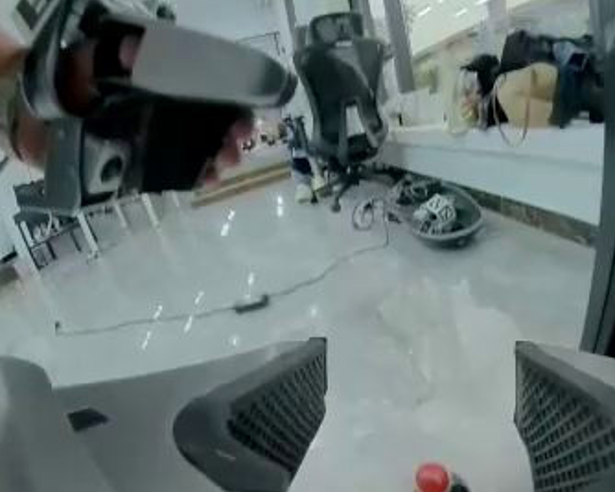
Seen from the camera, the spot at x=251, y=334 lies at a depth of 92.0 centimeters.
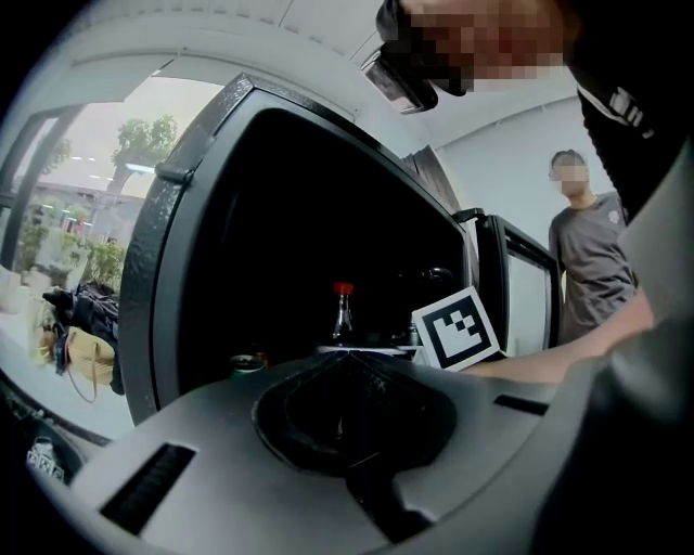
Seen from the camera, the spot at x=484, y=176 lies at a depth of 113.6 centimeters.
